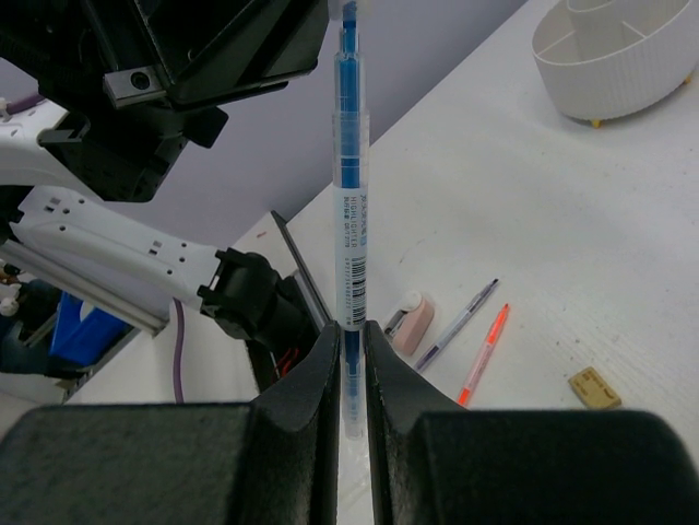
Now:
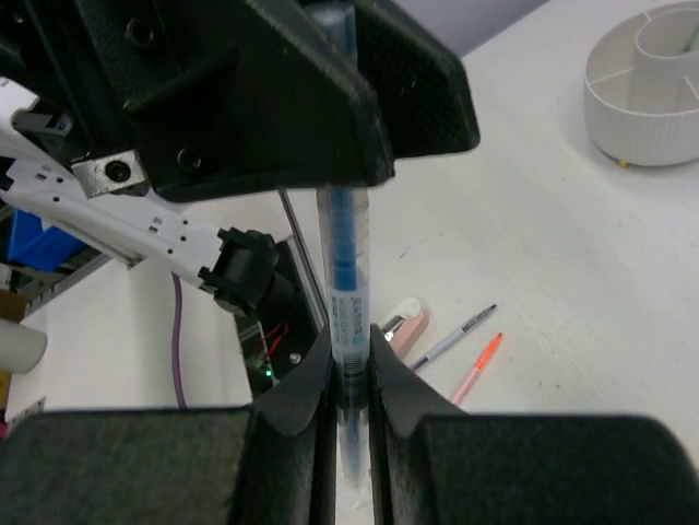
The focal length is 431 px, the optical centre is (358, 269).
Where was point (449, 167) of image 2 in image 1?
[435, 174]
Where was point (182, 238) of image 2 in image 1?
[181, 260]
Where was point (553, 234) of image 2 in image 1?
[542, 202]
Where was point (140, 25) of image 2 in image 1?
out of view
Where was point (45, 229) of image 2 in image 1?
[82, 319]
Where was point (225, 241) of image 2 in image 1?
[223, 261]
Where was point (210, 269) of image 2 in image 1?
[209, 288]
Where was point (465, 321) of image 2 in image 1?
[470, 301]
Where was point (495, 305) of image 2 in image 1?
[497, 279]
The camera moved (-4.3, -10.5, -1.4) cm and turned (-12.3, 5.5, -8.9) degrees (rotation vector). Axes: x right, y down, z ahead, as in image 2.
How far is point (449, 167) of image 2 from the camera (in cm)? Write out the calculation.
In image 1: (435, 174)
Lens distortion: small
Without the rotation = (435, 174) rotated by (12.3, -5.5, 8.9) degrees = (419, 84)
Parallax in y = 84 - 167 = -83 px
Pixels from centre = 84 - 269 = -185 px
Depth = (focal length * move down - pixels from centre * move ahead) / parallax = (431 * (-10.5) - (-185) * (-1.4)) / (-83) = (-4525.5 - 259) / (-83) = -4784.5 / (-83) = 57.6 cm
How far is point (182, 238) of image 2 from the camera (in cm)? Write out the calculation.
In image 1: (181, 260)
Lens distortion: small
Without the rotation = (181, 260) rotated by (12.3, -5.5, 8.9) degrees = (134, 130)
Parallax in y = 130 - 238 = -108 px
Pixels from centre = 130 - 269 = -139 px
Depth = (focal length * move down - pixels from centre * move ahead) / parallax = (431 * (-10.5) - (-139) * (-1.4)) / (-108) = (-4525.5 - 194.6) / (-108) = -4720.1 / (-108) = 43.7 cm
